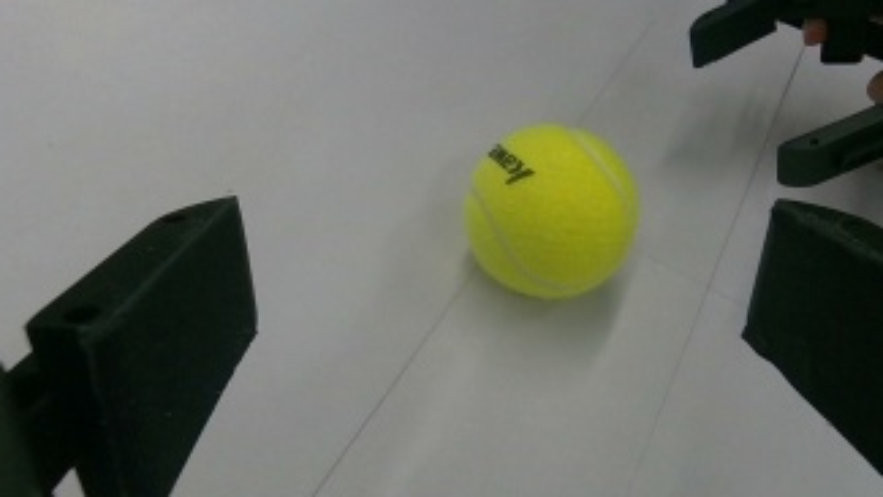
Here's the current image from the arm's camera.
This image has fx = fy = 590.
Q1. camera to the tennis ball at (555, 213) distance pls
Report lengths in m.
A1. 0.201 meters

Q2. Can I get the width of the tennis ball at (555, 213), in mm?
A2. 63 millimeters

